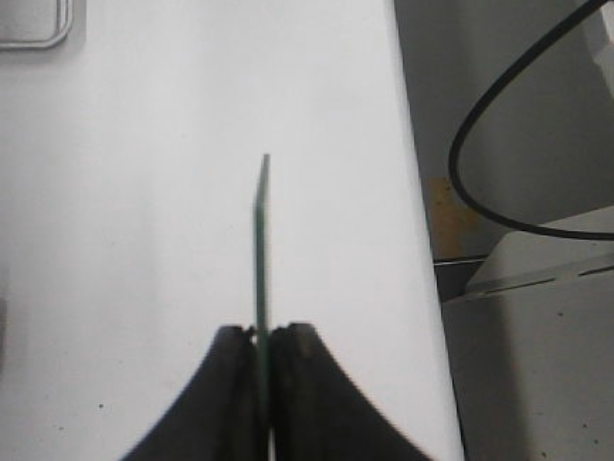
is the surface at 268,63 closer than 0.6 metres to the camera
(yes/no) Yes
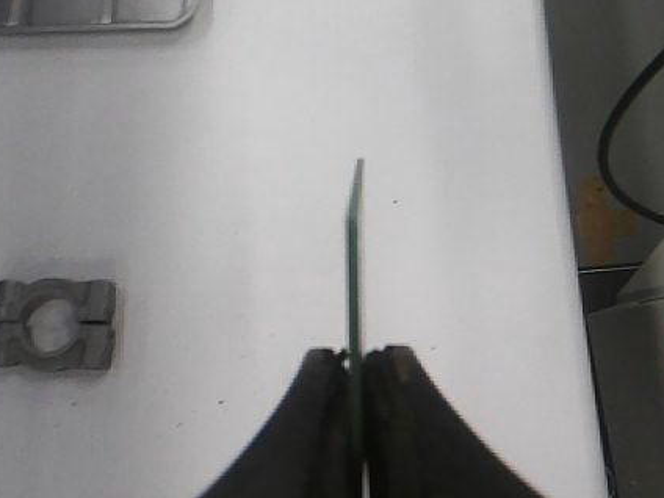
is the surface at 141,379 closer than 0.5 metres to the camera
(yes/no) Yes
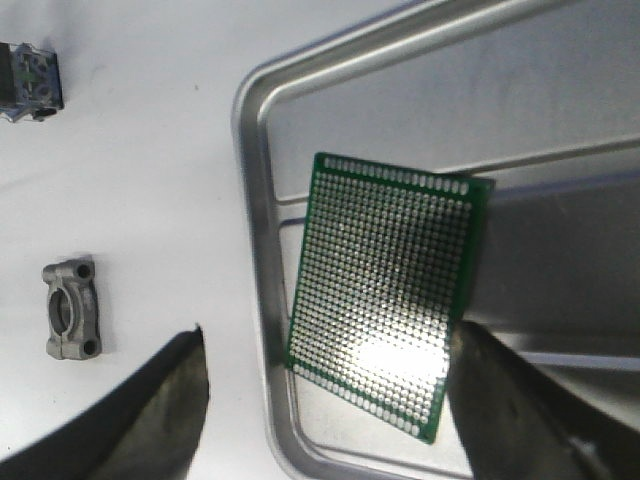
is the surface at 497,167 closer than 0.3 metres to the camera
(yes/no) Yes
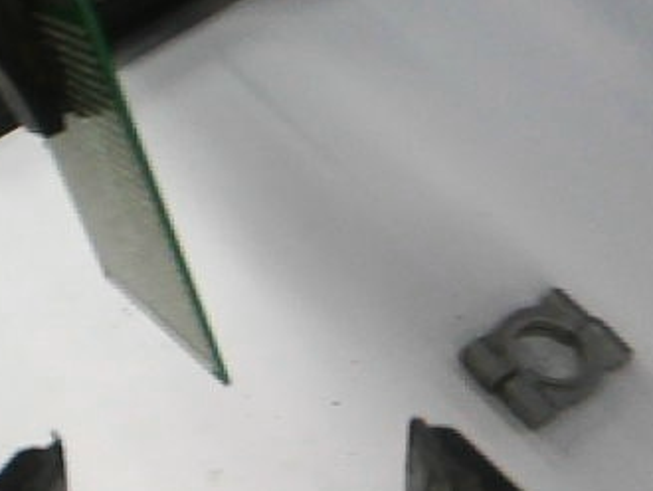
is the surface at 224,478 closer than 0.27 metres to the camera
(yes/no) No
